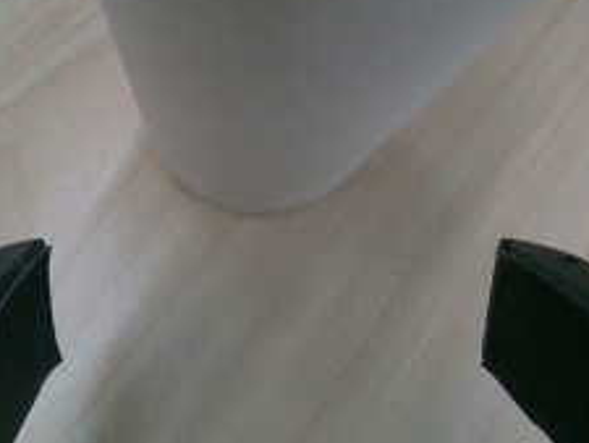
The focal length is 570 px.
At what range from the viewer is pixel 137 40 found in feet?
0.306

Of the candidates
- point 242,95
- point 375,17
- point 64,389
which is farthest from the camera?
point 64,389

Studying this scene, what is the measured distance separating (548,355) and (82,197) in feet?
0.384

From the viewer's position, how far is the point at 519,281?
0.304 ft

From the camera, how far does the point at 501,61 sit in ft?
0.637

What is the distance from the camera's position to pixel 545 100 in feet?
0.632

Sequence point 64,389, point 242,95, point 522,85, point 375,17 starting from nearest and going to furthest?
point 375,17 < point 242,95 < point 64,389 < point 522,85

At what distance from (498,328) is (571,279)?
1.7 centimetres

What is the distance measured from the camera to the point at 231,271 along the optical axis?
6.05 inches

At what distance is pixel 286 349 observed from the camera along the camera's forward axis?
150mm

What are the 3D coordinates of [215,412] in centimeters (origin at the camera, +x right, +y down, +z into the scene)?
(-2.0, 4.8, 14.1)

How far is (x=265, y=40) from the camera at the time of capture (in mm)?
77

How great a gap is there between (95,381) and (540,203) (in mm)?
137

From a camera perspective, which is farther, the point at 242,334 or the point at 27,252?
the point at 242,334

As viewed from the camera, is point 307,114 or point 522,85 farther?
point 522,85

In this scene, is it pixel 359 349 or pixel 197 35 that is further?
pixel 359 349

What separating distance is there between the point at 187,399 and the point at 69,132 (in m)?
0.081

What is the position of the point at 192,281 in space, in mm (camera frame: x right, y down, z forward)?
(-28, 16, 150)

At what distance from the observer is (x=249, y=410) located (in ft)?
0.470

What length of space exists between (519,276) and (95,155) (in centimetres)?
11.4

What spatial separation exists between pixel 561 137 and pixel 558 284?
119mm

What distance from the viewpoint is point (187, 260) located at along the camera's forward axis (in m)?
0.152

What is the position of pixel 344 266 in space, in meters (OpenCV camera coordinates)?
(0.013, 0.012, 0.161)
